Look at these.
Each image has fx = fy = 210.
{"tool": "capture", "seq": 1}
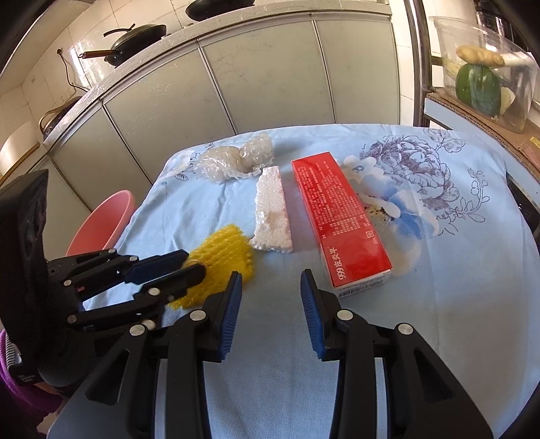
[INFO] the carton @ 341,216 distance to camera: 14.4 cm
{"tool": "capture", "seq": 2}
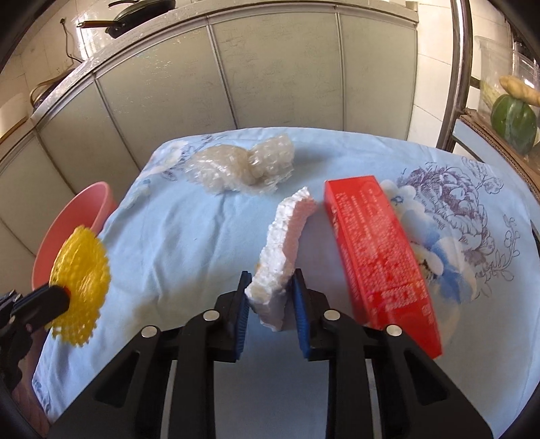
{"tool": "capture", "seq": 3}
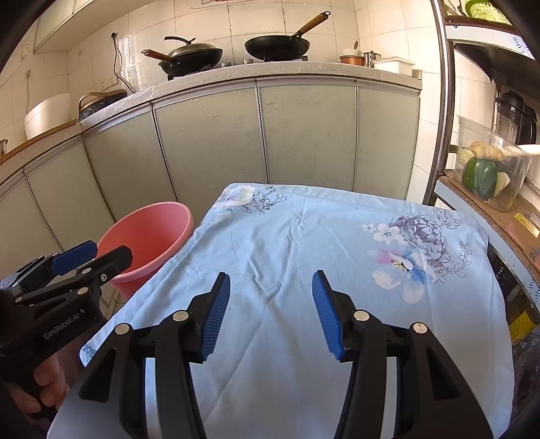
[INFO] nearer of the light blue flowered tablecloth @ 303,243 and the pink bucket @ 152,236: the light blue flowered tablecloth
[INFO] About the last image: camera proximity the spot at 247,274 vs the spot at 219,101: the spot at 247,274
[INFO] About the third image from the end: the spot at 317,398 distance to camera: 8.9 cm
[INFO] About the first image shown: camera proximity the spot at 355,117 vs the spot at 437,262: the spot at 437,262
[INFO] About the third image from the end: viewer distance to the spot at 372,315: 11.4 cm
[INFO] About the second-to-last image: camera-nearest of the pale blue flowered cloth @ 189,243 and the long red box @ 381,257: the long red box
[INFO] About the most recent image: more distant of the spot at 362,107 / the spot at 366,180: the spot at 366,180
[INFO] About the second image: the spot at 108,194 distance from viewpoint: 22.1 cm
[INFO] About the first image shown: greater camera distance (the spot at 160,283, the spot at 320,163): the spot at 320,163
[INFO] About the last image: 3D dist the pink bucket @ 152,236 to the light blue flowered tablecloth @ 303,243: 35.7 cm
